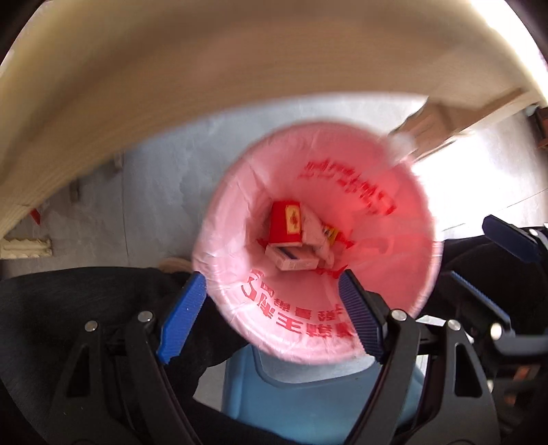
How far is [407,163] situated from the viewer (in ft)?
0.631

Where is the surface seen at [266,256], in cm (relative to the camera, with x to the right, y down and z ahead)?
(-1.4, 6.6, 37.9)

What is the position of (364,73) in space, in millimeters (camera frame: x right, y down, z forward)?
(52, -85, 91)

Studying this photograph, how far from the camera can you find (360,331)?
81 mm

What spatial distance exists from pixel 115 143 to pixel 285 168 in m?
0.199

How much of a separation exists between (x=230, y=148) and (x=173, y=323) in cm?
46.4

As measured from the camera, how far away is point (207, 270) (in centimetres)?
18.7

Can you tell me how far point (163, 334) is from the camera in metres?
0.064

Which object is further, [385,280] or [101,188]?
[101,188]

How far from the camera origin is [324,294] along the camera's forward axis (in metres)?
0.325

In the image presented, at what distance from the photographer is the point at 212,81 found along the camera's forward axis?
84 millimetres

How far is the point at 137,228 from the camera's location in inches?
18.48

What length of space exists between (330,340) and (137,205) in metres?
0.530

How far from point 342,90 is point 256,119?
418mm

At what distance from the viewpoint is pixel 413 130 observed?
0.267 m

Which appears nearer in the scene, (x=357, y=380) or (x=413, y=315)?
(x=413, y=315)

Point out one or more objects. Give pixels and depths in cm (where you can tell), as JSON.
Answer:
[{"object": "pink bag", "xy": [404, 219], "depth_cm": 23.8}, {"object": "red box", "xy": [287, 222], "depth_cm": 38.2}, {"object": "white carton", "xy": [291, 259], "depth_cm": 36.2}, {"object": "light blue plastic stool", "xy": [308, 404]}]

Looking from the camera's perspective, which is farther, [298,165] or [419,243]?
[298,165]
